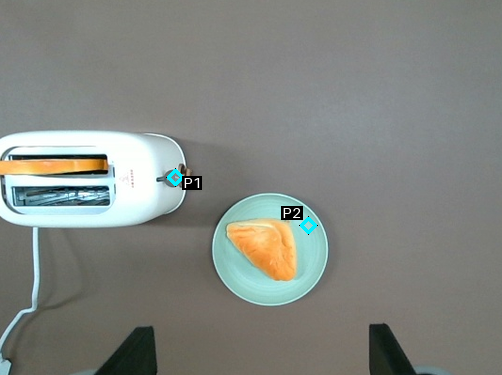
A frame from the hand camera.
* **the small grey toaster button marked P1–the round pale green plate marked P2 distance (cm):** 24.4
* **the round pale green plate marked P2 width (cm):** 20.0
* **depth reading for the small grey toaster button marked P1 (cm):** 50.2
